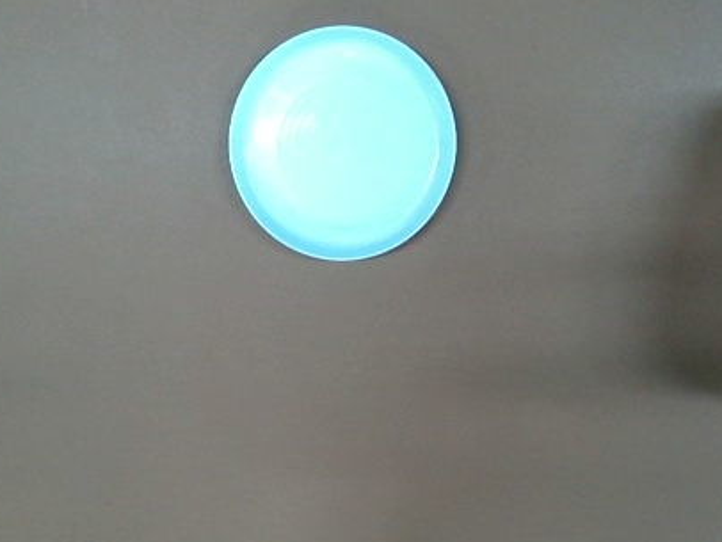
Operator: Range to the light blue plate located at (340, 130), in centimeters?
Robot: The camera is 56.5 centimeters from the light blue plate located at (340, 130).
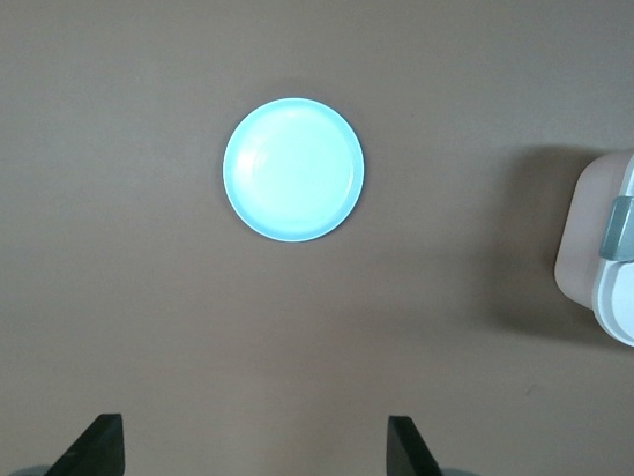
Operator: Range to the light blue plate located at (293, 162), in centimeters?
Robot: The camera is 59.5 centimeters from the light blue plate located at (293, 162).
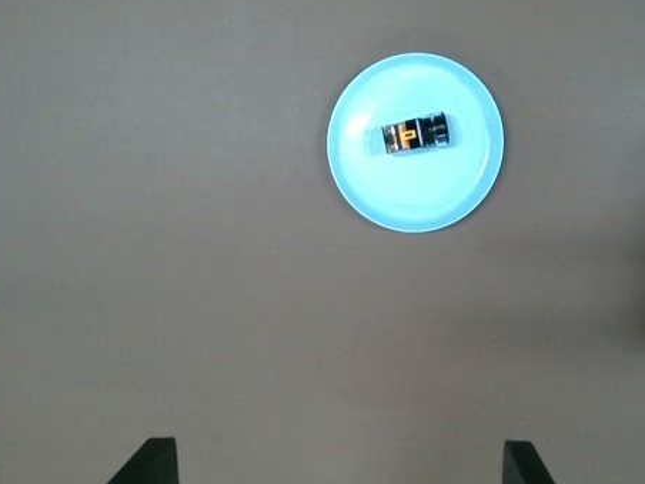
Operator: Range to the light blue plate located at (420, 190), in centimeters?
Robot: The camera is 60.1 centimeters from the light blue plate located at (420, 190).
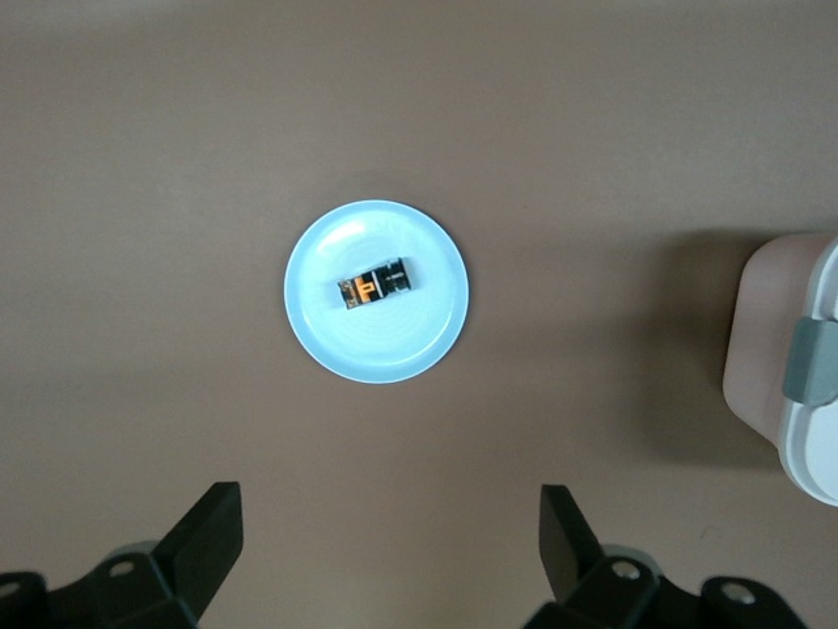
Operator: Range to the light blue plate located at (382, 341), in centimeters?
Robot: The camera is 53.1 centimeters from the light blue plate located at (382, 341).
